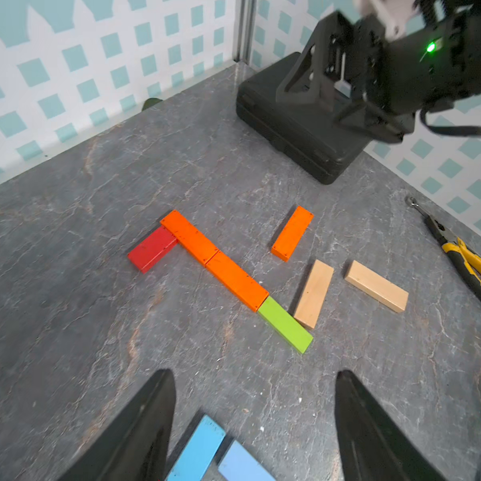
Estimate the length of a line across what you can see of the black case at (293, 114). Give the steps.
Physical size ~ 23.6 cm
Edges: (259, 72), (340, 173)
Apparent size = sqrt((340 - 259)**2 + (173 - 72)**2) = 129 px
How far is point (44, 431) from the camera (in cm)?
26.8
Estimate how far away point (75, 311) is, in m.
0.32
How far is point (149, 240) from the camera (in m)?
0.36
